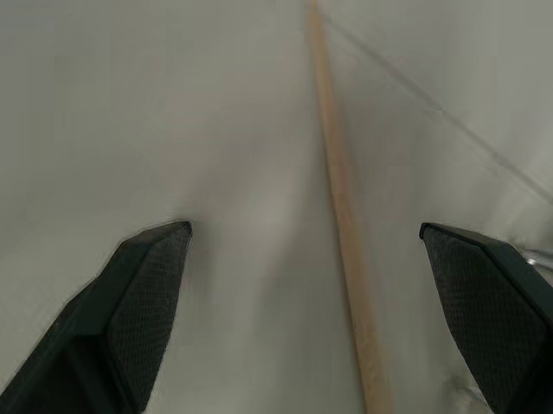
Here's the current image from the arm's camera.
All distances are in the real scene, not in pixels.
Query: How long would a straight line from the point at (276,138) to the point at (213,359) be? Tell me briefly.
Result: About 7.2 cm, straight-line.
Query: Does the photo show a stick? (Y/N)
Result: Y.
